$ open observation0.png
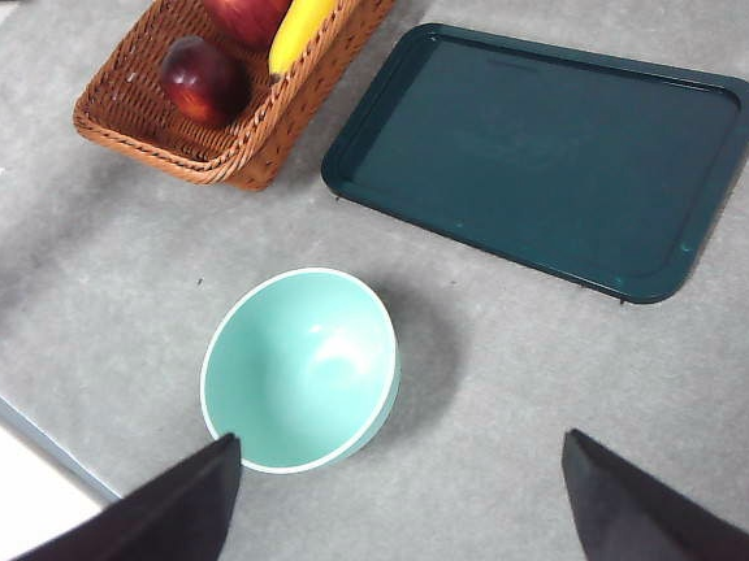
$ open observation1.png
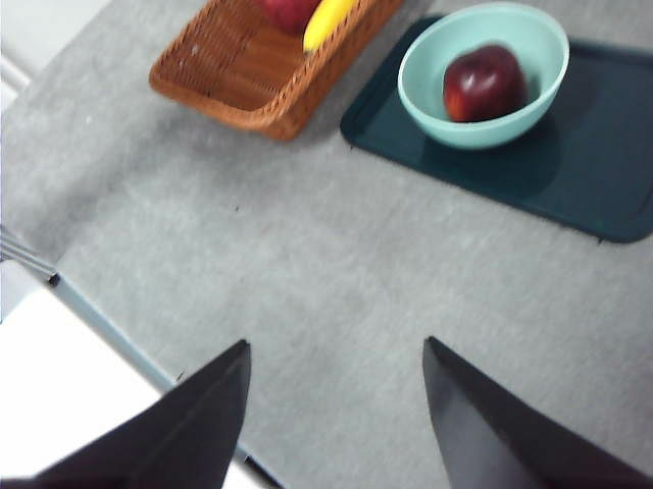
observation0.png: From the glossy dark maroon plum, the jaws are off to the right as seen in the photo.
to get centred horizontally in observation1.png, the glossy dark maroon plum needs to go left.
